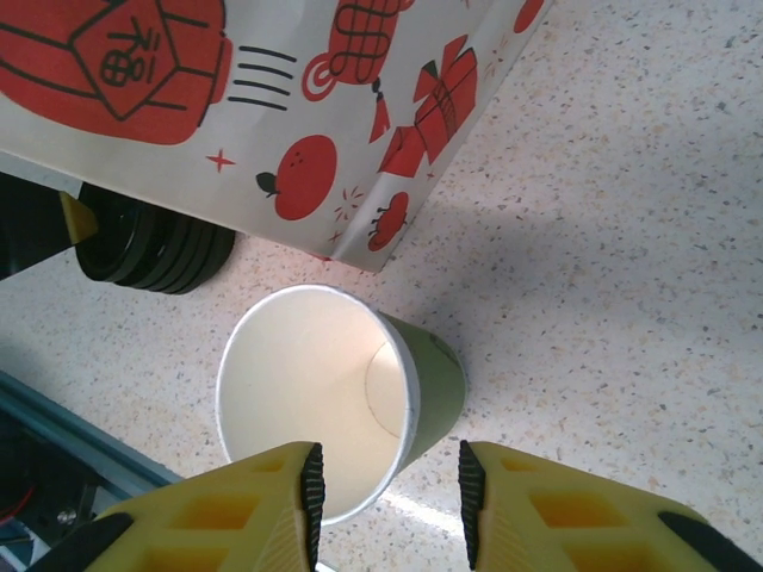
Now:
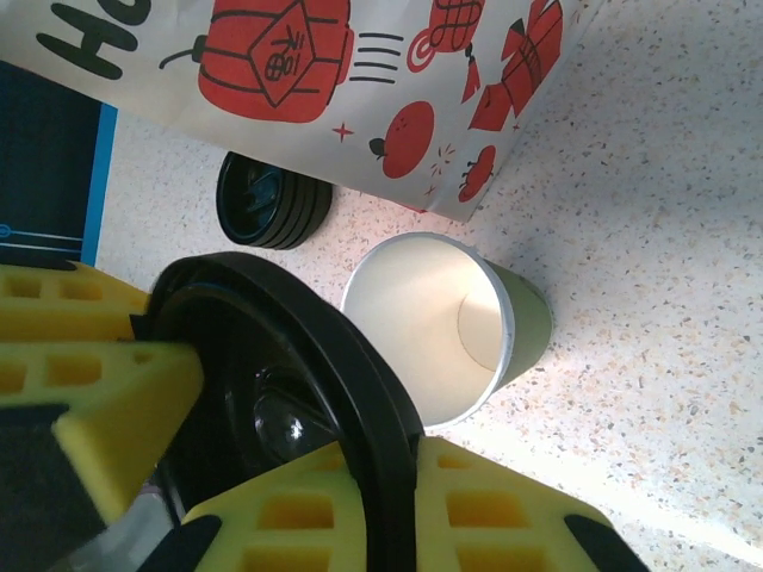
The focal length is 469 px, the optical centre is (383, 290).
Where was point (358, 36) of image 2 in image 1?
[237, 48]
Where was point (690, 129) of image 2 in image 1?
[602, 188]
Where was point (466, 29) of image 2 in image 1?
[373, 61]
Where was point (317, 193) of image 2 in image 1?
[216, 234]
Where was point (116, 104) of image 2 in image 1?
out of view
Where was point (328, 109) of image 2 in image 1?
[199, 131]
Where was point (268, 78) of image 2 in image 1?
[107, 80]
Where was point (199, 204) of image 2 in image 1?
hidden
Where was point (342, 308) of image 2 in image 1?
[221, 370]
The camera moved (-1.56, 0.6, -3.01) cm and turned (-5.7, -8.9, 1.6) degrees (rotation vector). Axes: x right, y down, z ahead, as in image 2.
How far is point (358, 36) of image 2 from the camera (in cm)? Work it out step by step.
Same point in image 1: (237, 48)
Lens distortion: small
Without the rotation = (237, 48) rotated by (5.7, 8.9, -1.6) degrees = (300, -1)
Disparity in x = 300 - 358 = -58 px
Pixels from centre = 300 - 383 = -83 px
Depth = (focal length * move right - pixels from centre * move ahead) / disparity = (469 * (-1.56) - (-83) * (-3.01)) / (-58) = (-731.64 - 249.83) / (-58) = -981.47 / (-58) = 16.9 cm
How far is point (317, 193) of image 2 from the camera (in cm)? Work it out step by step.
Same point in image 1: (216, 234)
Lens distortion: small
Without the rotation = (216, 234) rotated by (5.7, 8.9, -1.6) degrees = (290, 193)
Disparity in x = 290 - 317 = -27 px
Pixels from centre = 290 - 383 = -93 px
Depth = (focal length * move right - pixels from centre * move ahead) / disparity = (469 * (-1.56) - (-93) * (-3.01)) / (-27) = (-731.64 - 279.93) / (-27) = -1011.57 / (-27) = 37.5 cm
